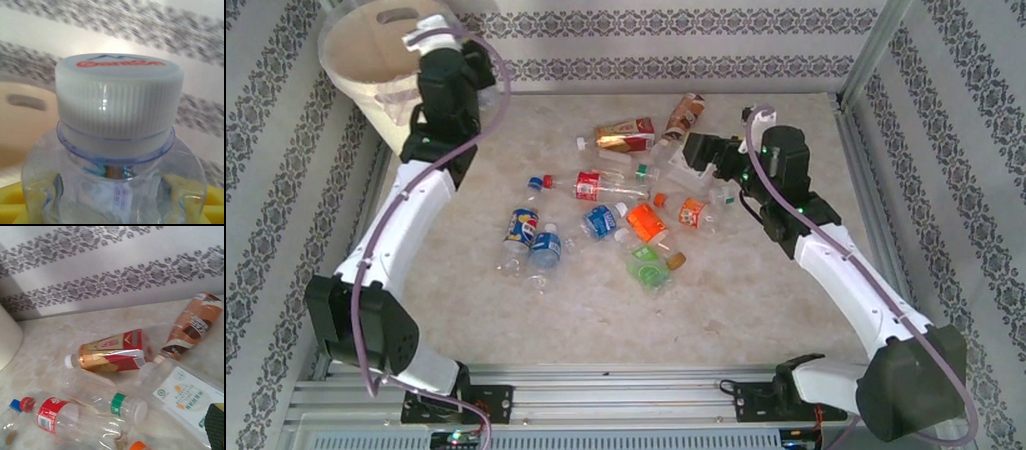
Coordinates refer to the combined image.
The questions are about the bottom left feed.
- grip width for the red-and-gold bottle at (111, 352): 3 inches
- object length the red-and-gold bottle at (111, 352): 6 inches
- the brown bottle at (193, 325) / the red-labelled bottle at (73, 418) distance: 11 inches
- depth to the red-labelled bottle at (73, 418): 15 inches
